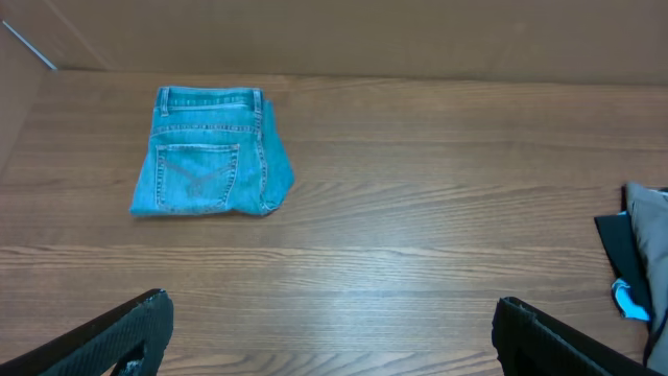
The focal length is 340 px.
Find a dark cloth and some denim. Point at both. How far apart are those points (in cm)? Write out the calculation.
Dark cloth: at (613, 225), depth ≈ 60.7 cm
Denim: at (216, 170), depth ≈ 57.4 cm
Offset across the image ≈ 71.1 cm
Depth offset = 60.7 - 57.4 = 3.3 cm
Straight-line distance = sqrt(offset across the image^2 + depth offset^2) = sqrt(71.1^2 + 3.3^2) = 71.2 cm
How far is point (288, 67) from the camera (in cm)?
70.9
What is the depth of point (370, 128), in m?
0.680
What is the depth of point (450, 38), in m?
0.646
